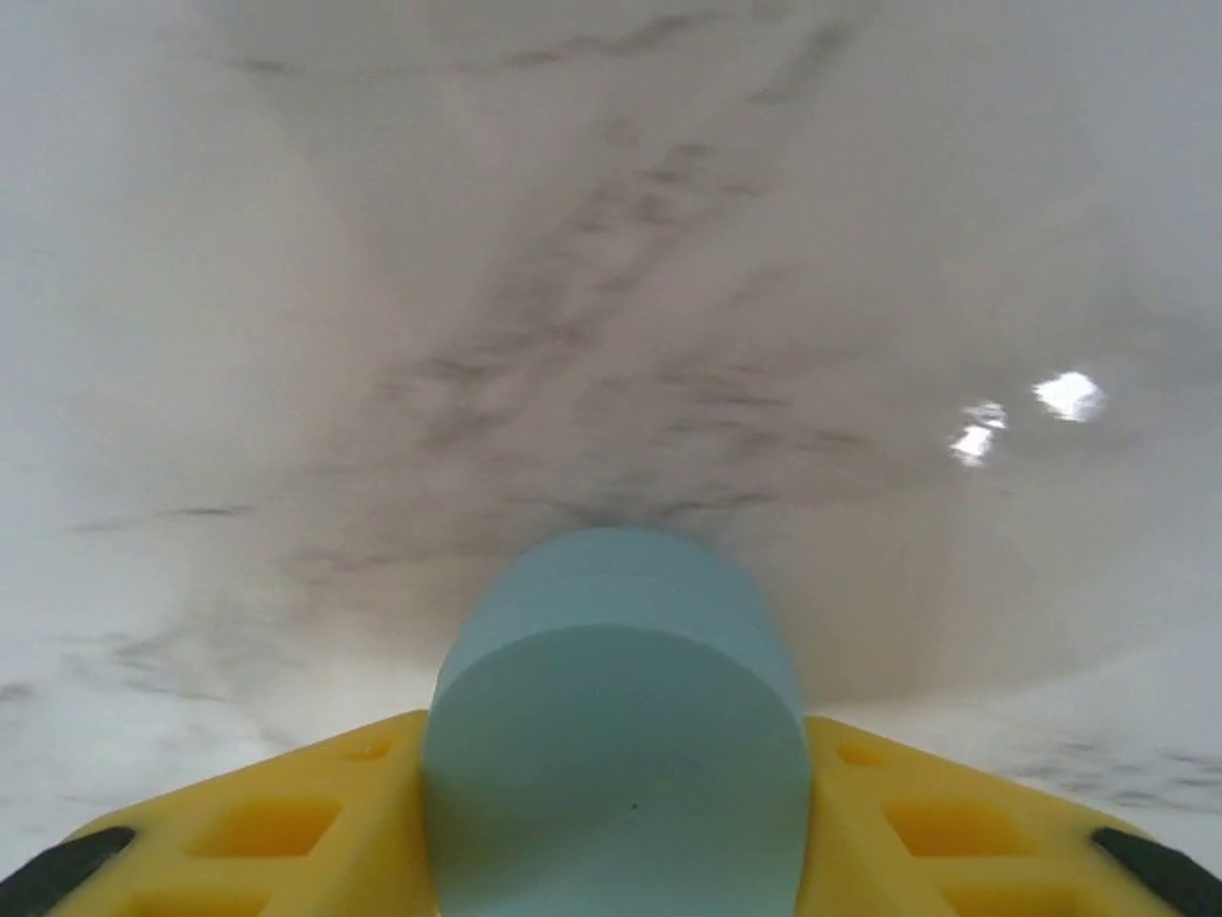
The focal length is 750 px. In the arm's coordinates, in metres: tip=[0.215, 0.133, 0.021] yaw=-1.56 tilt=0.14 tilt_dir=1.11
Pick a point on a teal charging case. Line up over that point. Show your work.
Teal charging case: pixel (611, 755)
Going straight down, the gripper lands at: (622, 742)
Offset right in the image ≈ 0.001 m
Offset up in the image ≈ 0.013 m
Image right, in the arm's axes = (cos(yaw), sin(yaw)) = (cos(-1.56), sin(-1.56)) = (0.011, -1.000)
Image up, in the arm's axes = (-sin(yaw), cos(yaw)) = (1.000, 0.011)
Move = offset right × image right + offset up × image up = 0.001 × (0.011, -1.000) + 0.013 × (1.000, 0.011) = (0.013, -0.001) m
Goal = tip + move = (0.215, 0.133) + (0.013, -0.001) = (0.228, 0.132) m
Distance to move = √(0.013² + (-0.001)²) = 0.013 m
Lined up before moving (within 0.02 m)? 0.013 < 0.02, so yes
